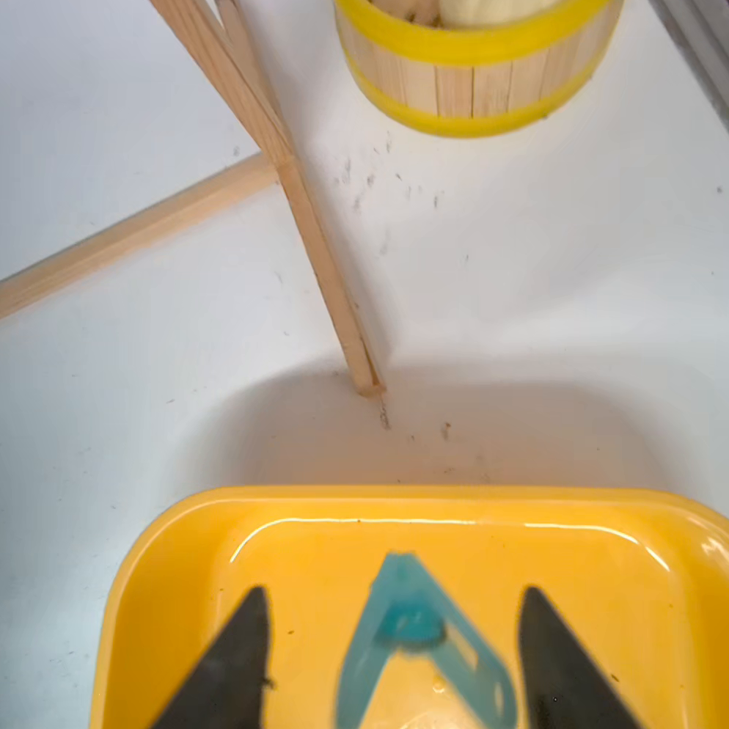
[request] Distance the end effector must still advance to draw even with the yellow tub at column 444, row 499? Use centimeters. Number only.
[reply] 7.3
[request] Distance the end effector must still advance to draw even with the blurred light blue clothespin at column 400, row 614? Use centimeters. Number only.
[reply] 8.7
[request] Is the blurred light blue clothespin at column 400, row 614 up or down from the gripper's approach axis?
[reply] down
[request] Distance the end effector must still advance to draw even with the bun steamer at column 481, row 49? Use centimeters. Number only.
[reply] 19.3
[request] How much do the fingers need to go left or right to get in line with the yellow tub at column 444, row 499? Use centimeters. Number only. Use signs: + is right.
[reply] 1.9
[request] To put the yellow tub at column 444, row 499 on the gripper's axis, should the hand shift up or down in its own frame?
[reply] down
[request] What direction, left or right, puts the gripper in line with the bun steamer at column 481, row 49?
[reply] right
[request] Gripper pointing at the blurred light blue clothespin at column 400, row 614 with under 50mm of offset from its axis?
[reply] no
